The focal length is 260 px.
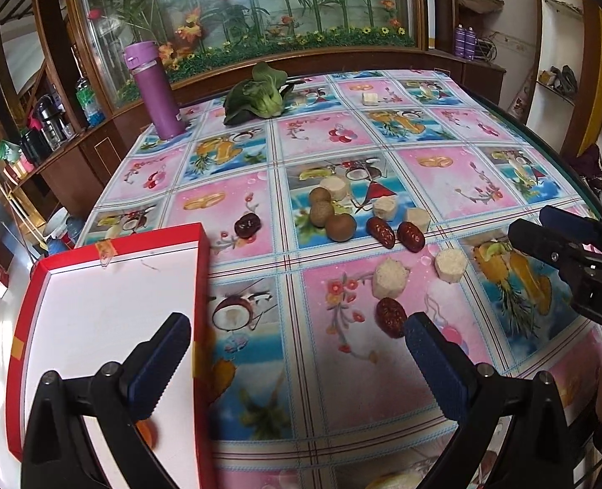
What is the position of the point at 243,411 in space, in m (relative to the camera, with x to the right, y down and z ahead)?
(-0.037, 0.109, 0.138)

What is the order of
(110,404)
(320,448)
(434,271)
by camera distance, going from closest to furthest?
(110,404), (320,448), (434,271)

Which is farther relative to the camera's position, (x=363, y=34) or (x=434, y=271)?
(x=363, y=34)

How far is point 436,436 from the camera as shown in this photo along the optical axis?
10.9cm

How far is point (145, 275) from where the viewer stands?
213 mm

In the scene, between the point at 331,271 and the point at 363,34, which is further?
the point at 363,34

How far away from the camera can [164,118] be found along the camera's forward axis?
406 mm

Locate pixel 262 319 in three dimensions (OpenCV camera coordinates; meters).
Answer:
(-0.028, 0.055, 0.181)

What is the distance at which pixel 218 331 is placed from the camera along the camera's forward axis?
0.179 metres

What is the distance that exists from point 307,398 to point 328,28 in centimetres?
147.1

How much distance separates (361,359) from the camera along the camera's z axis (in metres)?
0.154

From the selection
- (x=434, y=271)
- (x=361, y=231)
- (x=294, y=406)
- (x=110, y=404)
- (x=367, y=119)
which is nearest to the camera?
(x=110, y=404)

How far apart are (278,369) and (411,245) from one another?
13.9 centimetres

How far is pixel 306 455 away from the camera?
4.55 inches

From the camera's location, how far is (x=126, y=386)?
55mm

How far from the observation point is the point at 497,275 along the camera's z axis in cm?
17.3

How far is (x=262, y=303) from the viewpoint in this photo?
0.191 metres

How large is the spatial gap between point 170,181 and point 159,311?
0.697 feet

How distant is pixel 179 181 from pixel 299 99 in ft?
0.980

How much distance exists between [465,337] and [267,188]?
0.791ft

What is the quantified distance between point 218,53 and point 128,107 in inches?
21.62

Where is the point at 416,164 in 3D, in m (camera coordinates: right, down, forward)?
(0.141, -0.097, 0.277)

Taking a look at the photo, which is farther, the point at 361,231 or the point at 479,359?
the point at 361,231
